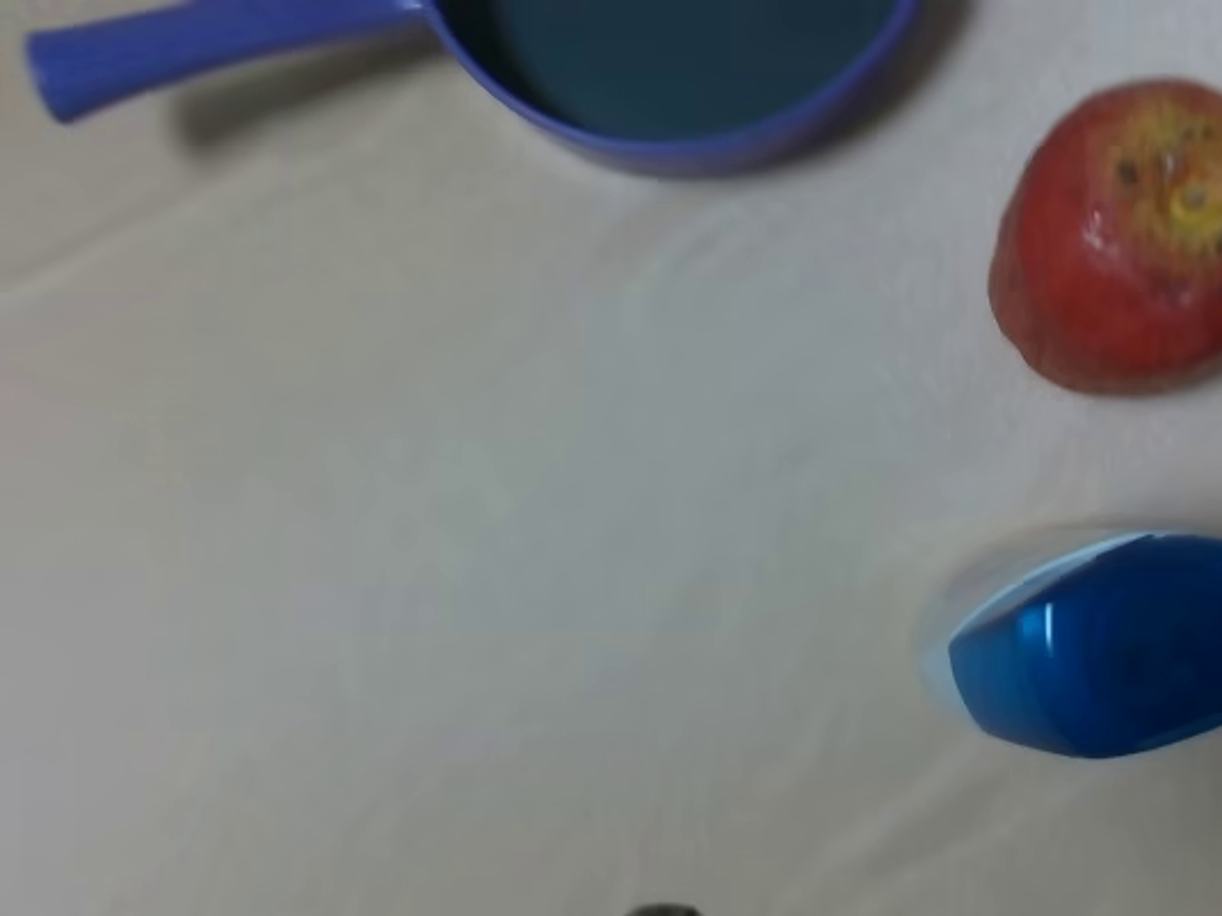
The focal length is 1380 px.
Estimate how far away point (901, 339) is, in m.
0.395
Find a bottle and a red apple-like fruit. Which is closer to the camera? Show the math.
Bottle: at (1124, 643), depth ≈ 22.8 cm
Red apple-like fruit: at (1150, 234), depth ≈ 31.9 cm
Depths: 22.8 < 31.9
Closer to the camera: bottle
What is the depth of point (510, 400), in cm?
40.8
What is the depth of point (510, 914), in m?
0.408
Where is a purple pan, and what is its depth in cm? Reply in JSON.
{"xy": [686, 145], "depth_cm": 36.7}
